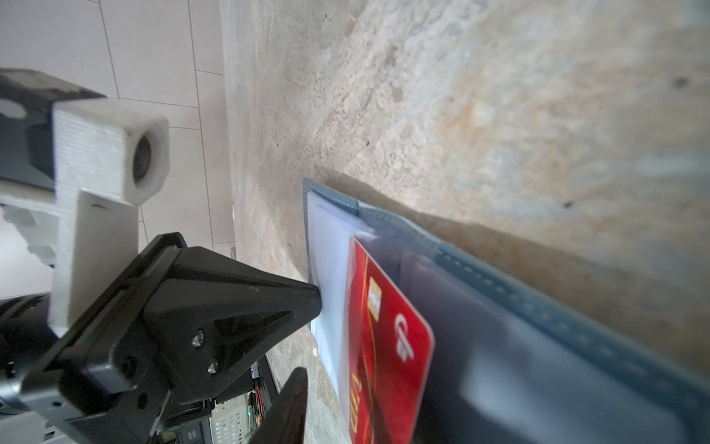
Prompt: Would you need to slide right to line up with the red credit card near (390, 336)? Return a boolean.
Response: True

